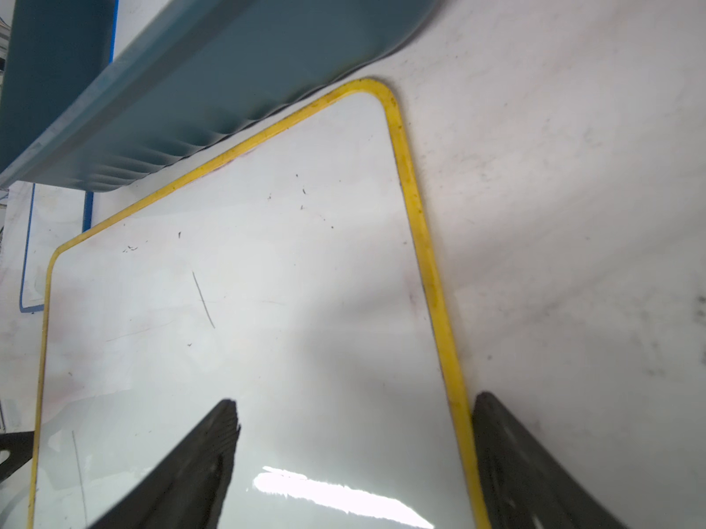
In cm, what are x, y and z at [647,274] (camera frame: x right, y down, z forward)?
(7.9, 0.2, 8.0)

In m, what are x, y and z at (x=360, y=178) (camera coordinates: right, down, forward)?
(0.003, -0.035, 0.125)

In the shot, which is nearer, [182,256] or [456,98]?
[456,98]

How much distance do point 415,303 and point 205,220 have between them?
137 millimetres

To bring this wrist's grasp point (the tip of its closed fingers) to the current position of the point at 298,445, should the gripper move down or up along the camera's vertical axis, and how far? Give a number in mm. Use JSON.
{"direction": "down", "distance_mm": 27}

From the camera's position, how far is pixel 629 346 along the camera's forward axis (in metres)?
0.081

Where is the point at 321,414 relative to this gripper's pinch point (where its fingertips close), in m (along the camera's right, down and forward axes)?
(-0.013, 0.012, 0.031)

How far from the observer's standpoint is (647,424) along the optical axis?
7.8 cm

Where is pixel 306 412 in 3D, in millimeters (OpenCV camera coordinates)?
(-20, 60, 132)

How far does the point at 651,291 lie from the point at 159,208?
0.256 m

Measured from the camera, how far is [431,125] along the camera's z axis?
0.367 feet

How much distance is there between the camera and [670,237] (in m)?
0.078

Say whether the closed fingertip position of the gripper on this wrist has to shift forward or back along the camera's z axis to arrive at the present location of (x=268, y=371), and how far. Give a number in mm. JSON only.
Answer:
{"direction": "forward", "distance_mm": 47}

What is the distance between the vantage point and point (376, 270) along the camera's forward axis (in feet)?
0.390

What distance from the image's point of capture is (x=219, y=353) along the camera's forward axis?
0.162 m

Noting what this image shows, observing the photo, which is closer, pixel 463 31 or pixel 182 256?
pixel 463 31

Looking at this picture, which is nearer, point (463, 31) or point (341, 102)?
point (463, 31)

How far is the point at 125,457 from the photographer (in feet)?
0.663

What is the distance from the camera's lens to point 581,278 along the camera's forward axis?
0.285ft

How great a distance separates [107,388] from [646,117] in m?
0.326

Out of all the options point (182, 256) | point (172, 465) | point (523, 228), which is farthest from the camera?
point (182, 256)

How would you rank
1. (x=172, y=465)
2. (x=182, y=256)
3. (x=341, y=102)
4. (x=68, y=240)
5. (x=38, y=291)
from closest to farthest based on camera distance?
(x=172, y=465), (x=341, y=102), (x=182, y=256), (x=68, y=240), (x=38, y=291)

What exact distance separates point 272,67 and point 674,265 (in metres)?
0.138

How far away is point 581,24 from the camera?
0.091m

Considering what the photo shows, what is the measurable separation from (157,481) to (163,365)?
5.80 inches

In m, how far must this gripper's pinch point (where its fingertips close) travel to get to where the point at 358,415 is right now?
0.024

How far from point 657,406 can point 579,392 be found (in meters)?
0.016
